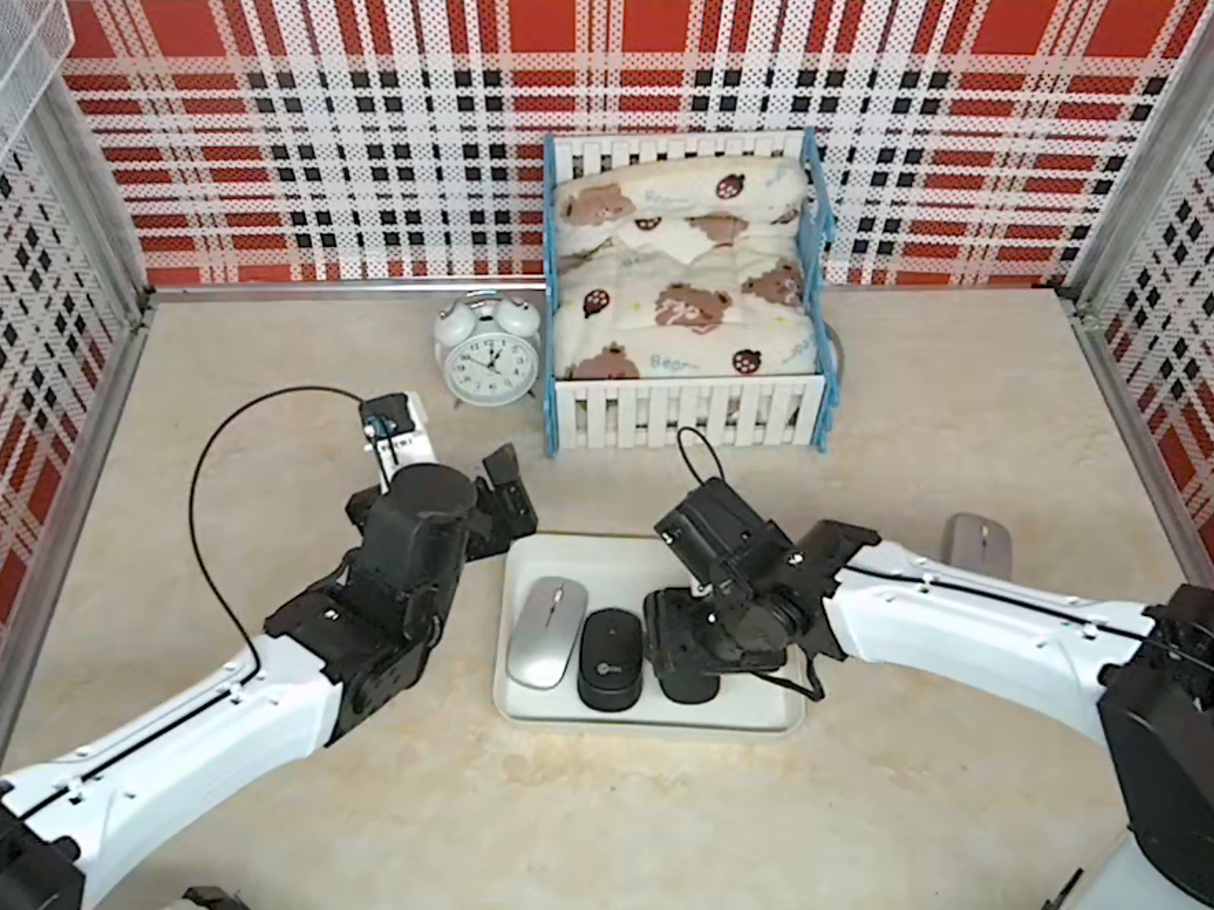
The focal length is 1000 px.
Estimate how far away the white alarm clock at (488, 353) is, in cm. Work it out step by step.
Edge pixels: (488, 295), (488, 411)
Actual size ≈ 13.0 cm
Apparent size = 411 - 295 = 116 px
Distance from the camera = focal length * actual size / apparent size = 1000 * 13.0 / 116 = 112.1 cm
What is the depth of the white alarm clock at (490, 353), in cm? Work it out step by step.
Edge pixels: (438, 353), (543, 353)
Actual size ≈ 11.0 cm
Apparent size = 543 - 438 = 105 px
Distance from the camera = focal length * actual size / apparent size = 1000 * 11.0 / 105 = 104.8 cm
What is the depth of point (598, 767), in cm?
87.8
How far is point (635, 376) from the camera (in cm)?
106.1
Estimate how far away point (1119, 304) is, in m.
1.224
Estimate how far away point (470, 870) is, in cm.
82.3
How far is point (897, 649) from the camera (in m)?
0.595
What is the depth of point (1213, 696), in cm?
51.3
